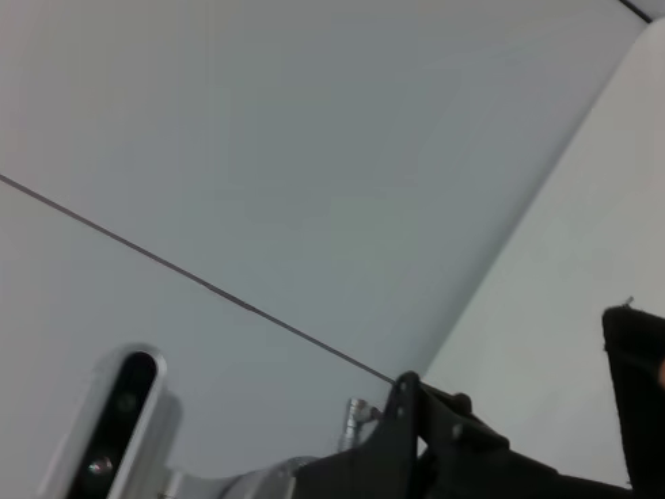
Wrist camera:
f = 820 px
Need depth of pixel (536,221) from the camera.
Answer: 28.7 in
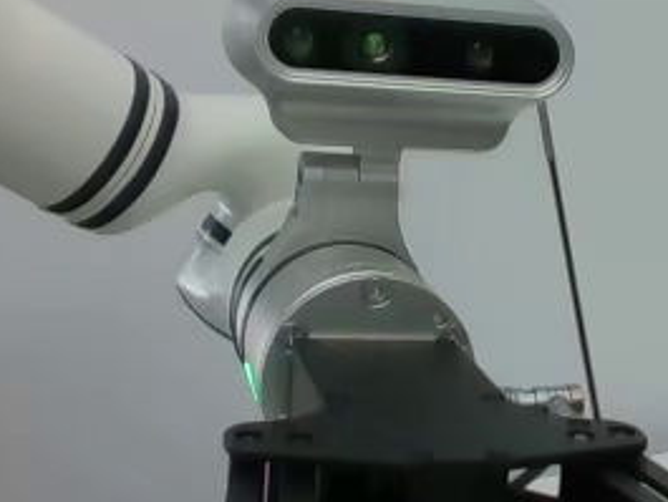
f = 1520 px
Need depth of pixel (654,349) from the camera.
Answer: 32.5 in
